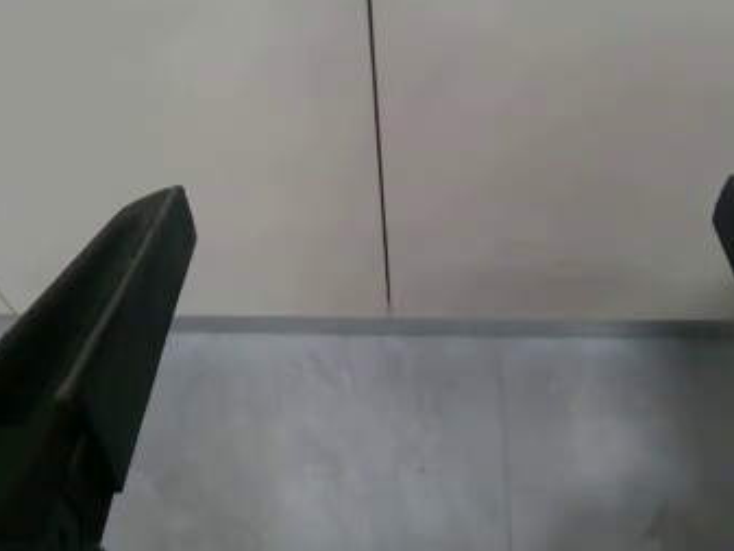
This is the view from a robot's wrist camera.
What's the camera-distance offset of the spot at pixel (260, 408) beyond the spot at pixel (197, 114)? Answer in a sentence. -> With the spot at pixel (197, 114) set to zero depth, the spot at pixel (260, 408) sits at 27.0cm.
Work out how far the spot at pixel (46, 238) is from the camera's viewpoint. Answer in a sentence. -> The spot at pixel (46, 238) has a depth from the camera of 65.6cm.
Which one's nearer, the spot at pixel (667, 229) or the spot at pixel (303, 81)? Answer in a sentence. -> The nearer to the camera, of the spot at pixel (667, 229) and the spot at pixel (303, 81), is the spot at pixel (303, 81).
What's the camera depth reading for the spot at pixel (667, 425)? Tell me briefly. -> The camera depth at the spot at pixel (667, 425) is 76.3cm.
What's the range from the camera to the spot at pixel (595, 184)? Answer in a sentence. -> Seen from the camera, the spot at pixel (595, 184) lies at a depth of 55.8cm.
